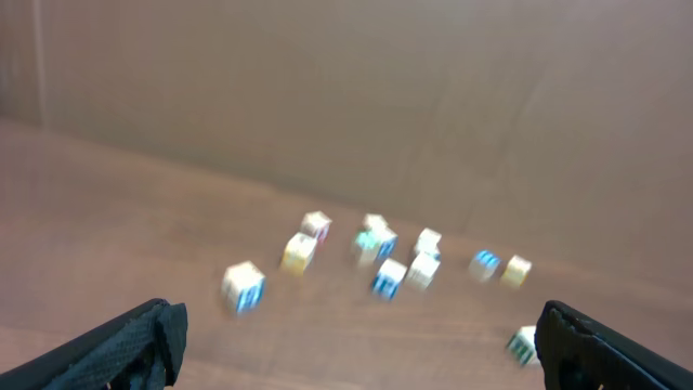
Across, is the whitish cube seen at (244, 277) bigger than 10 centimeters? Format: JSON
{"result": false}
Across, is the pale wooden cube seen at (301, 245) bigger than 5 centimeters? Format: JSON
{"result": false}
How far is the whitish cube seen at (244, 277) away from the pale wooden cube seen at (301, 245)? In centimetres, please. A rough figure will do. Format: JSON
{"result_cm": 10}
From the camera's point of view, which is nearer: the whitish cube seen at (244, 277) or the pale wooden cube seen at (301, 245)? Format: JSON
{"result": "whitish cube"}
